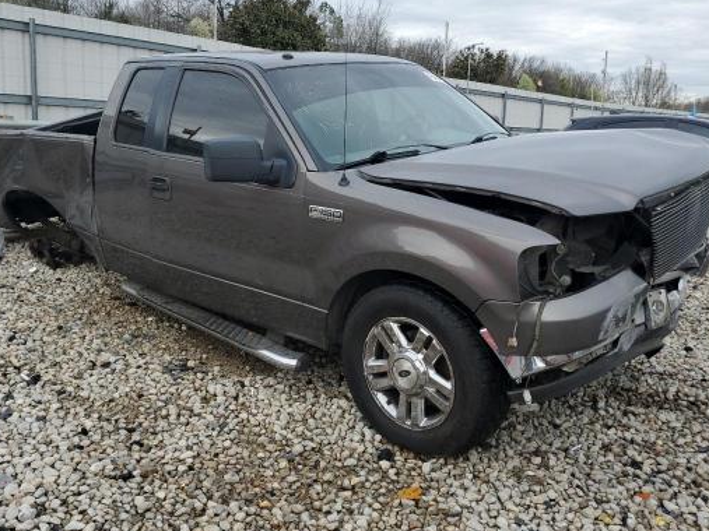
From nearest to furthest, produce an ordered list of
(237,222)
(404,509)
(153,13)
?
(404,509), (237,222), (153,13)

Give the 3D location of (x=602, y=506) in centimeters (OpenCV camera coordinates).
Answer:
(105, 103, 301)

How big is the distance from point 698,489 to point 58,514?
9.08 feet

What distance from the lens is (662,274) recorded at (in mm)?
3146

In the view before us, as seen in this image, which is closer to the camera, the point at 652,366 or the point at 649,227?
the point at 649,227

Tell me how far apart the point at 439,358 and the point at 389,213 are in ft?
2.28

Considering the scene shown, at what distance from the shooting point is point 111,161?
182 inches

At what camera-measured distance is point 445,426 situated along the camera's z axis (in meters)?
3.10

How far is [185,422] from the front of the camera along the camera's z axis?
3.59 metres

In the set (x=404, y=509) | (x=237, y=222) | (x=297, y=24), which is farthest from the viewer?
(x=297, y=24)

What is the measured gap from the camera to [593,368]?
301 cm

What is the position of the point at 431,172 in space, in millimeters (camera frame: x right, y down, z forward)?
(349, -425, 3117)

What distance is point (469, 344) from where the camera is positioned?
2.94 meters

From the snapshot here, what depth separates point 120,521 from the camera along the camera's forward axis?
2.81 meters

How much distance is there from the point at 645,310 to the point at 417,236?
3.60 feet

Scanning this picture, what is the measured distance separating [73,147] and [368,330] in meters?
3.00

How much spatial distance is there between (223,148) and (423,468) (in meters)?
1.78

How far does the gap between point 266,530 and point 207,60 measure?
2795 mm

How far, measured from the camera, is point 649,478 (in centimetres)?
321

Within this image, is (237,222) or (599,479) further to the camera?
(237,222)

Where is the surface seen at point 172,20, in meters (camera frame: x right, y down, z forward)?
(-8.96, -12.10, 32.80)

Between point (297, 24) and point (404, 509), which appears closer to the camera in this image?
point (404, 509)

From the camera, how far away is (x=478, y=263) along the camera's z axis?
9.28 ft
